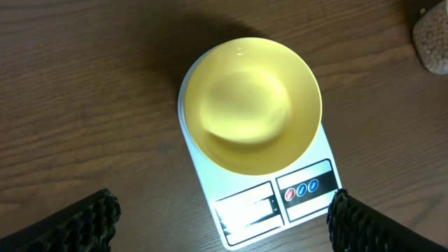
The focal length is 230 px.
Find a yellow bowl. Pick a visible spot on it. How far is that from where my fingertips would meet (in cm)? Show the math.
Where the fingertips would meet: pixel (223, 206), depth ≈ 9.5 cm
Yellow bowl: pixel (253, 107), depth ≈ 23.5 cm
Ahead = object depth − fingertip depth = 23.5 − 9.5 = 14.0 cm
Right of the fingertips ≈ 2.9 cm
Down from the fingertips ≈ -5.3 cm
Straight-line distance = √(ahead² + right² + down²) = √(14.0² + 2.9² + (-5.3)²) = 15.2 cm
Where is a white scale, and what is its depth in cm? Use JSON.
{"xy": [260, 205], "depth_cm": 25.2}
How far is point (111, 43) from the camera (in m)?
0.270
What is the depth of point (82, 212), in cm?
7.3
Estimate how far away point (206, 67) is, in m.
0.205
